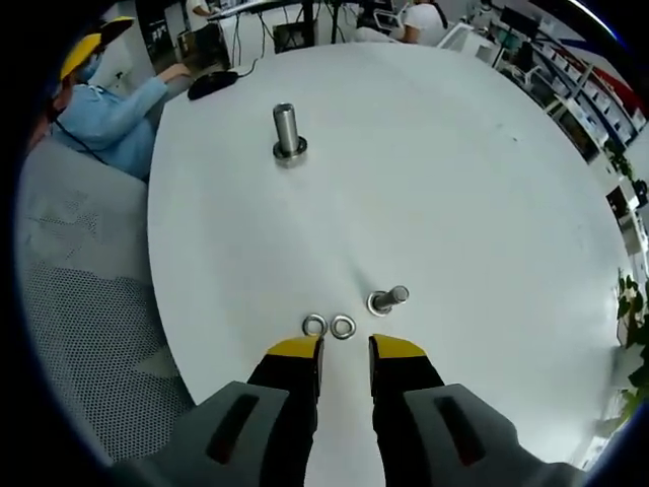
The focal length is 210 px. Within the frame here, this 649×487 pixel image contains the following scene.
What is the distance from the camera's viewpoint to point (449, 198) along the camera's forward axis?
0.206 m

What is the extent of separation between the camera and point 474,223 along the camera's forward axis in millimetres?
196

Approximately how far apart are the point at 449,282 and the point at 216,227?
0.733ft

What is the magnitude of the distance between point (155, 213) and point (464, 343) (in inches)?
14.13

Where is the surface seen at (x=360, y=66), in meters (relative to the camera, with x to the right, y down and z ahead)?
(0.045, -0.360, 0.329)

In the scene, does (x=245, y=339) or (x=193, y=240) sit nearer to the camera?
(x=245, y=339)

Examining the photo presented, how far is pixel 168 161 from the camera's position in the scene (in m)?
0.220

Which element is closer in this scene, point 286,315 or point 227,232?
point 286,315

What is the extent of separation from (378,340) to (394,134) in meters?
0.238

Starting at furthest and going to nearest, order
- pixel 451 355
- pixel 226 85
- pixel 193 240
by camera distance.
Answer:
pixel 226 85 > pixel 193 240 > pixel 451 355

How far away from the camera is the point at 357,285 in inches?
6.64

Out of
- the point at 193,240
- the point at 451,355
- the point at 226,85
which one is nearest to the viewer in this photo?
the point at 451,355

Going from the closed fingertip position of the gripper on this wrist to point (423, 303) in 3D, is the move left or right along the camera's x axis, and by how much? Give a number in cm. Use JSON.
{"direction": "right", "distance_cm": 5.9}

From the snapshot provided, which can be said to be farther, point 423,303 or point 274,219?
point 274,219

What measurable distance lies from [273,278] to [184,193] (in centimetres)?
15.7

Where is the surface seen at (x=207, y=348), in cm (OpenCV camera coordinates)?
(-11.2, 9.1, 14.1)

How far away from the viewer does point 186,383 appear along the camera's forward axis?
12.5cm

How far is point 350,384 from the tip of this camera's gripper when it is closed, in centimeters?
5.5

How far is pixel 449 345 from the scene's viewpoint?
150 mm

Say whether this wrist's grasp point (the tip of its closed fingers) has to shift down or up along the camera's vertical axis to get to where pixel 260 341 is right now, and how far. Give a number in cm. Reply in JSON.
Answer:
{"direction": "down", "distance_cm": 2.3}

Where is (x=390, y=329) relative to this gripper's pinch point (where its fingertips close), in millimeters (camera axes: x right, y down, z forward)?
(30, 13, 28)

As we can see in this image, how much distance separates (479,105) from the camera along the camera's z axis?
0.312m

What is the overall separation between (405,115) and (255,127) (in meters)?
0.210

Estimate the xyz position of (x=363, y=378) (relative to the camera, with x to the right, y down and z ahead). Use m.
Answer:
(0.019, 0.106, 0.141)

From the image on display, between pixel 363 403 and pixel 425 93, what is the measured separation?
0.449m

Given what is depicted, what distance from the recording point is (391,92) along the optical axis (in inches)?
11.23

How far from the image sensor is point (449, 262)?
0.179m
